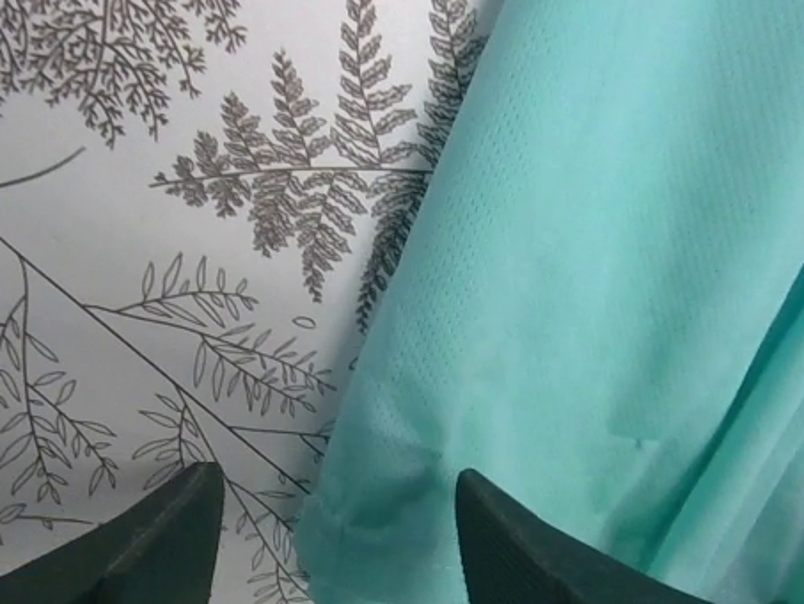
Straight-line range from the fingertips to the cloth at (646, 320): 88 mm.
